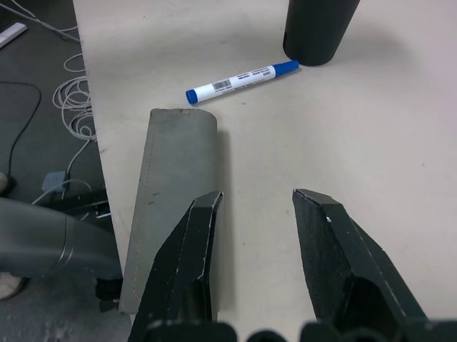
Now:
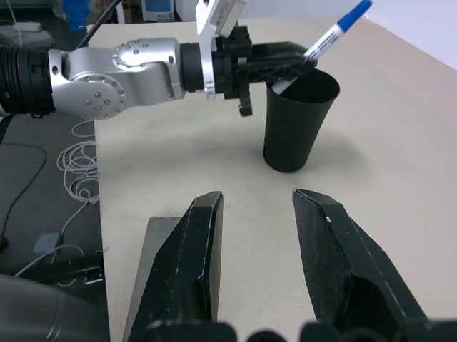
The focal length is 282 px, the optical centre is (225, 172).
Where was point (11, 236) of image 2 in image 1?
[18, 176]
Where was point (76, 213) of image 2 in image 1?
[80, 151]
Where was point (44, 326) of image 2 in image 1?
[56, 249]
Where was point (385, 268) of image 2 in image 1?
on the gripper
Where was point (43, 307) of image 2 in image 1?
[52, 231]
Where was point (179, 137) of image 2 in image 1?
[180, 31]
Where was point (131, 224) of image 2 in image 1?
[131, 125]
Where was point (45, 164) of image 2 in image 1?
[41, 103]
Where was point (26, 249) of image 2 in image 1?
[35, 188]
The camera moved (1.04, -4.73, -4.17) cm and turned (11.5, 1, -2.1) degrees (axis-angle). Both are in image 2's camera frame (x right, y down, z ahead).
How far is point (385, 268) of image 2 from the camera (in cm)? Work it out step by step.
In image 1: it moves with the camera, so can't triangulate
Estimated depth ≈ 6.1 cm
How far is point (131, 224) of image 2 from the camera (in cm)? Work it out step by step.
In image 1: (131, 125)
Lens distortion: small
With the camera's turn undone = (131, 125) rotated by (-11.5, -1, 2.1) degrees = (128, 178)
Parallax in y = 178 - 224 = -46 px
Pixels from centre = 178 - 172 = 6 px
Depth = (focal length · move down - pixels from centre · move ahead) / parallax = (282 · (-4.73) - 6 · (-4.17)) / (-46) = (-1333.86 - (-25.02)) / (-46) = -1308.84 / (-46) = 28.5 cm
